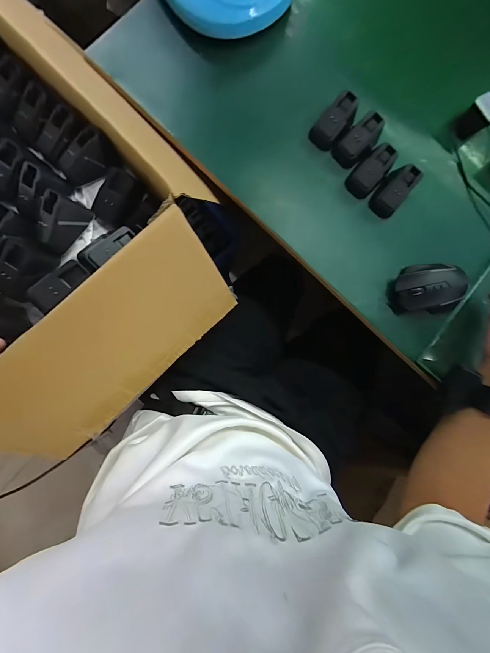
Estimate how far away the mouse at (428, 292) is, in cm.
41.0
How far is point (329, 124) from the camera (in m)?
0.38
